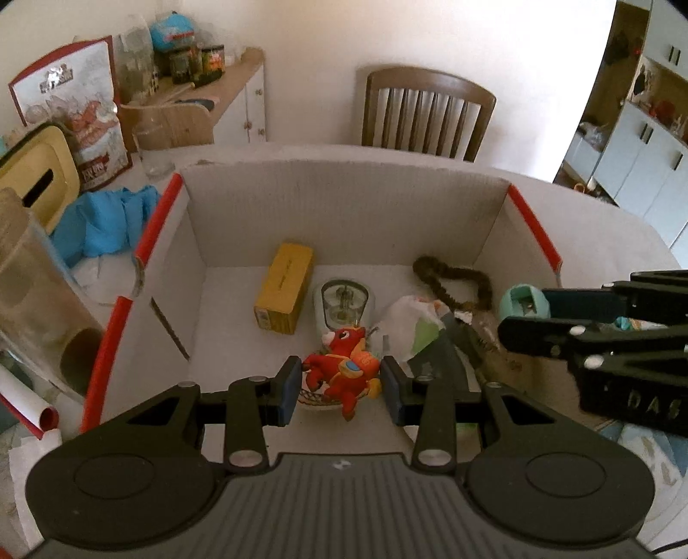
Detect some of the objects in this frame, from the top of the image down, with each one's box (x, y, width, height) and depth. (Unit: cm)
1. wooden chair: [362, 67, 134, 95]; 85.0 cm
2. wooden chair: [118, 103, 96, 49]; 43.1 cm
3. white cardboard box: [83, 145, 595, 315]; 27.3 cm
4. blue cloth: [51, 185, 109, 82]; 27.2 cm
5. yellow box: [254, 243, 59, 92]; 23.3 cm

